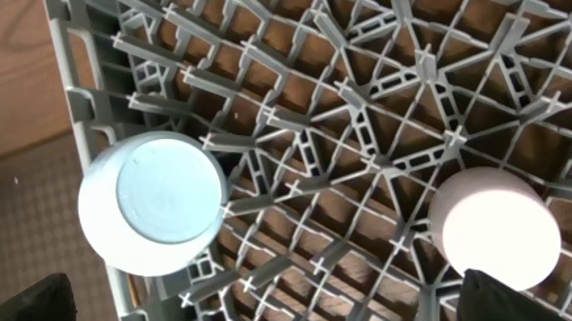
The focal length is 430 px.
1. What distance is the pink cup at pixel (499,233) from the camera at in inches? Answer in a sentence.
That's 9.2 inches.
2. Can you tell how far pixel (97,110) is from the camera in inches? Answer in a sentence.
The camera is 14.3 inches from pixel (97,110).
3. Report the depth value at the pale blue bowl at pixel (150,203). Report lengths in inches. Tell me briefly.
About 12.3 inches.
